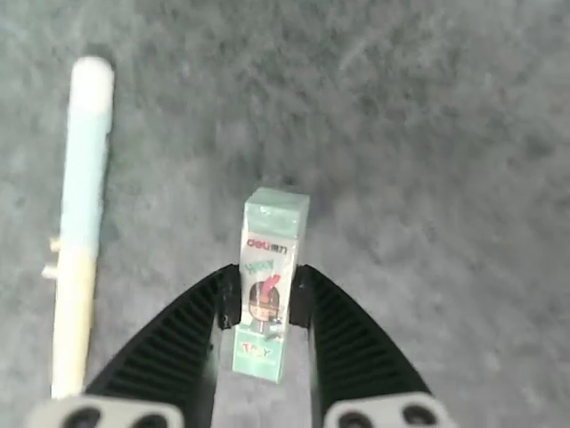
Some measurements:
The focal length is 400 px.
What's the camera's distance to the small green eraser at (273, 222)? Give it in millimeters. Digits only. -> 117
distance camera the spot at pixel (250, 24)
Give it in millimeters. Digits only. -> 125
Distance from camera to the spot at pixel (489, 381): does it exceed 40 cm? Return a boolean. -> False
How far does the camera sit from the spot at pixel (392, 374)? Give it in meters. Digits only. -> 0.086
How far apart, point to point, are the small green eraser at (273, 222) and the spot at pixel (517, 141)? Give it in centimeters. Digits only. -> 8.3
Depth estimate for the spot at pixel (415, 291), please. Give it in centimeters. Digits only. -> 15.0
